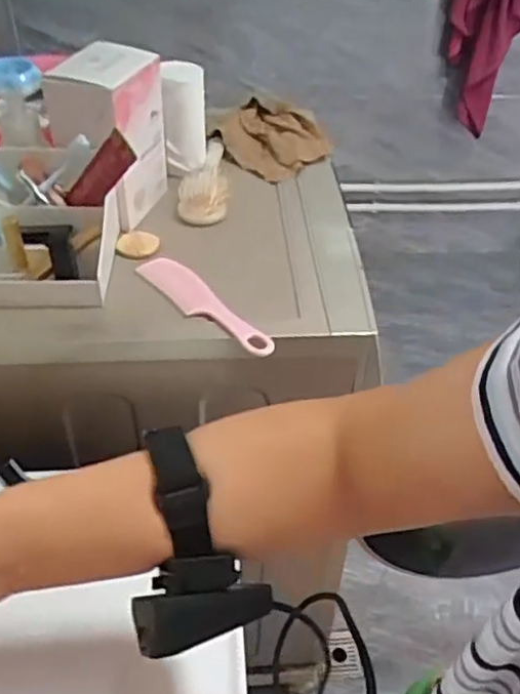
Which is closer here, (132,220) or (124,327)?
(124,327)

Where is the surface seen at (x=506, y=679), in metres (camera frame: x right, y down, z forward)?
(0.102, 0.137, 0.276)

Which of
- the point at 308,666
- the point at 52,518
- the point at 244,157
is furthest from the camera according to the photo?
the point at 308,666

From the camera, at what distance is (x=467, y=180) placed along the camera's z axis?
203.9 centimetres

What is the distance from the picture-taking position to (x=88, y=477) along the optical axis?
356mm

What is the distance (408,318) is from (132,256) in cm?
144.2

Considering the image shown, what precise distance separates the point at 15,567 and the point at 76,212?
0.519 m

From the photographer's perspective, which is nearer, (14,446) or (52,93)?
(52,93)

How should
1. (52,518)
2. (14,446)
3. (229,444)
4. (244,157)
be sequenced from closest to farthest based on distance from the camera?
1. (52,518)
2. (229,444)
3. (14,446)
4. (244,157)

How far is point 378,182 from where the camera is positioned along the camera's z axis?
6.515 feet

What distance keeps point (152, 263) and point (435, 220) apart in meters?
1.544

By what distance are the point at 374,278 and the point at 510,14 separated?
0.803m

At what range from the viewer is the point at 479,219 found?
2146 millimetres

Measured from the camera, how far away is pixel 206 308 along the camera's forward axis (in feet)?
2.441

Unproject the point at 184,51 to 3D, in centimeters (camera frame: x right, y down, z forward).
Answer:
(-19.6, -76.5, 178.6)

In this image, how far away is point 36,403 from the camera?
78.8 centimetres

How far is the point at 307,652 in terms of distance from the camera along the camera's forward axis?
1326 mm

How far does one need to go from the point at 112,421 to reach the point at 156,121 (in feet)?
1.215

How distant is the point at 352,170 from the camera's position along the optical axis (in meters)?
1.919

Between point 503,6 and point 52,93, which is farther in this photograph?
point 503,6

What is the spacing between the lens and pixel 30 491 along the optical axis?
34.4 centimetres

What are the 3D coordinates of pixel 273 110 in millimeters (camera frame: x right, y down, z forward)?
(19, -343, 994)

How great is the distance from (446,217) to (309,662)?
1401 millimetres
